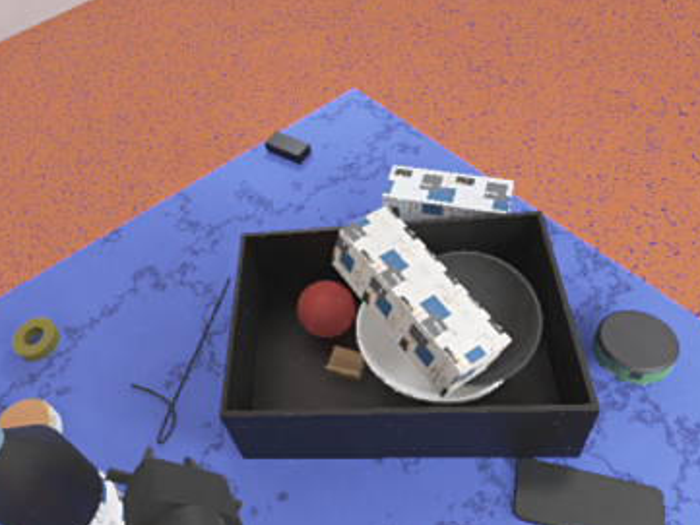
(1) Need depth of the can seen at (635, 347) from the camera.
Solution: ~79.1 cm
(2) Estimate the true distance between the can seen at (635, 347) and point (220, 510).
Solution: ~53.4 cm
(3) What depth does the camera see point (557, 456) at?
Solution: ~75.1 cm
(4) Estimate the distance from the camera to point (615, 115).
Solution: ~213.1 cm
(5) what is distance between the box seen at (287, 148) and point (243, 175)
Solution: ~9.1 cm
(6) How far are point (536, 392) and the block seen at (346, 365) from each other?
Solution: ~22.5 cm
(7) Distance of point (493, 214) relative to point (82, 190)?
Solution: ~177.9 cm
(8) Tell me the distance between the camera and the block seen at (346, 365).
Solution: ~82.2 cm
